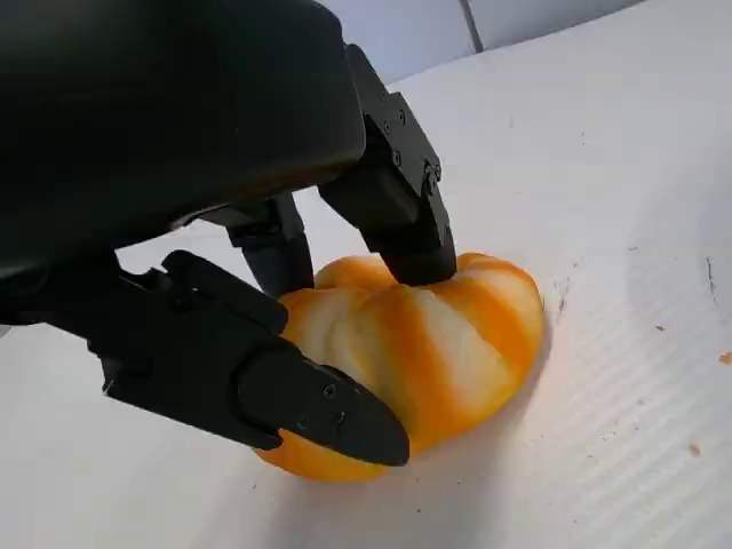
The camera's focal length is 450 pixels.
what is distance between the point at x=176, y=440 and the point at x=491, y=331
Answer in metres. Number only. 0.157
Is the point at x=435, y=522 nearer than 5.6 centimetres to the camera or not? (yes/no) No.
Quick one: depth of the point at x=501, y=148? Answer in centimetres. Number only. 26.4
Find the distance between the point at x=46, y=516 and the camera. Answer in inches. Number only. 8.3
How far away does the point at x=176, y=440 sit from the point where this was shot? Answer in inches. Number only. 8.2
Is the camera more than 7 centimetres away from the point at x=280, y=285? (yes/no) Yes.
